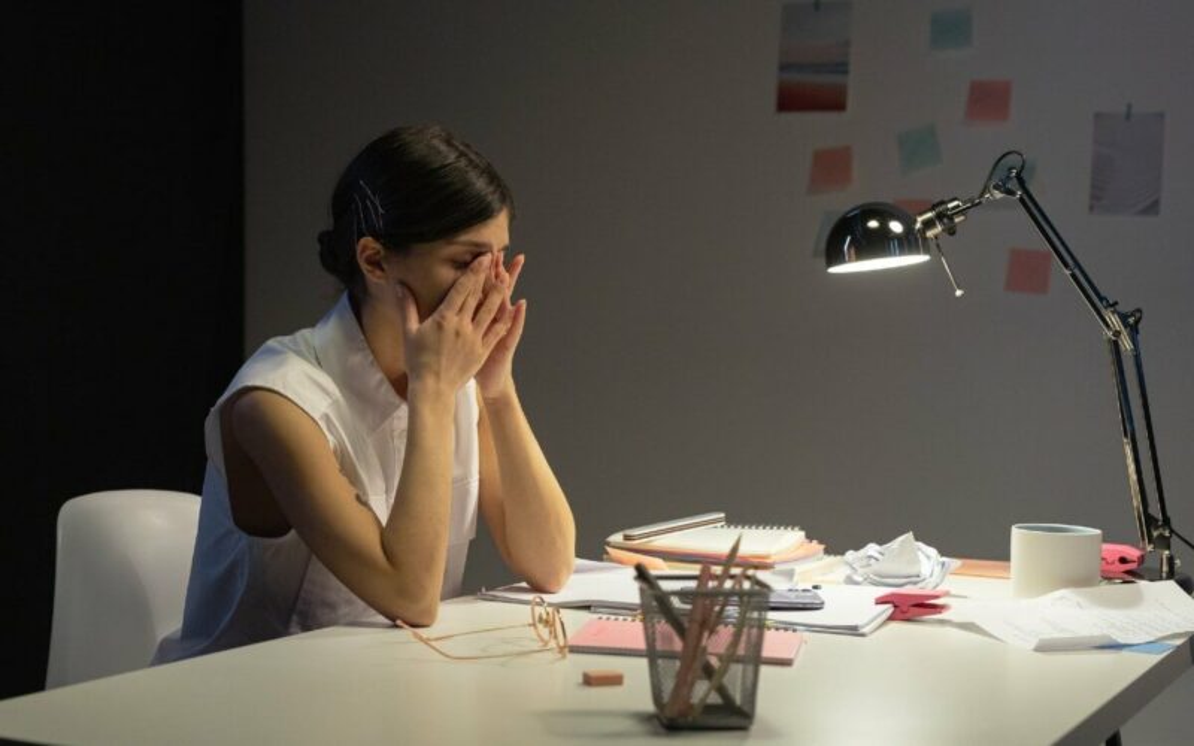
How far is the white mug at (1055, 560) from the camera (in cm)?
320.9
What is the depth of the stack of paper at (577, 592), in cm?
324.4
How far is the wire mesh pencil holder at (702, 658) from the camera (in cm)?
250.6
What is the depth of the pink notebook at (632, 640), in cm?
291.5
